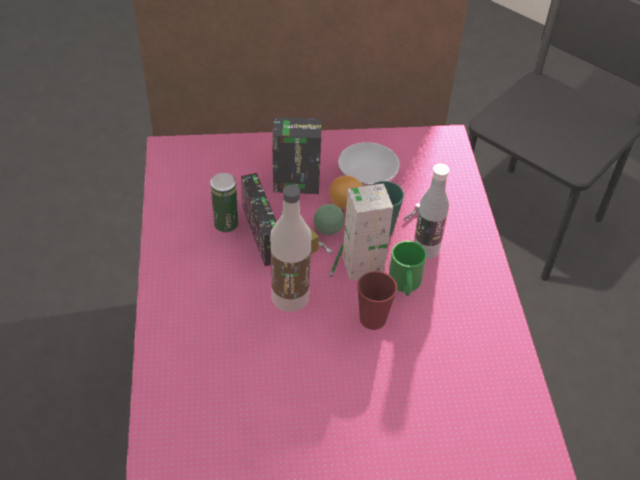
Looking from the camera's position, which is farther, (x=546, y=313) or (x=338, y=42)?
(x=546, y=313)

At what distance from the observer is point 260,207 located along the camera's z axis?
1746mm

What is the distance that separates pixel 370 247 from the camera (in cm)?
168.1

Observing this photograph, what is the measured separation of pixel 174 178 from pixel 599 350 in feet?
5.04

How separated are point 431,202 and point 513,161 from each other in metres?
1.63

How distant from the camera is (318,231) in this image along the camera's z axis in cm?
183.8

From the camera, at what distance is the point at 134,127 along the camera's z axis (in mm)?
3368

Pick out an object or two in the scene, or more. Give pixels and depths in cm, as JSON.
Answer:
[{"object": "bottle", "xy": [433, 213], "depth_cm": 169.4}, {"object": "can", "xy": [224, 202], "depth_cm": 175.3}]

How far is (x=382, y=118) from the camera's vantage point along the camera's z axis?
2.29m

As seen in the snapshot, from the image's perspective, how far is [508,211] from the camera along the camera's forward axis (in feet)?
10.24

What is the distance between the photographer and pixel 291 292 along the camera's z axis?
1643 mm

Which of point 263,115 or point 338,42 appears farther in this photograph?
point 263,115

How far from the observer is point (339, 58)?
6.978 feet

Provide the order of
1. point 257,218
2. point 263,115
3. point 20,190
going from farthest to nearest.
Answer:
point 20,190, point 263,115, point 257,218

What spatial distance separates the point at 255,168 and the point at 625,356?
1.45 metres

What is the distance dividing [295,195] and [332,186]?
0.38m

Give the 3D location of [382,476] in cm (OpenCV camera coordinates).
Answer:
(10.8, 40.7, 145.7)

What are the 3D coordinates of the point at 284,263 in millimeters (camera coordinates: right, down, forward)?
(-66, 44, 1582)
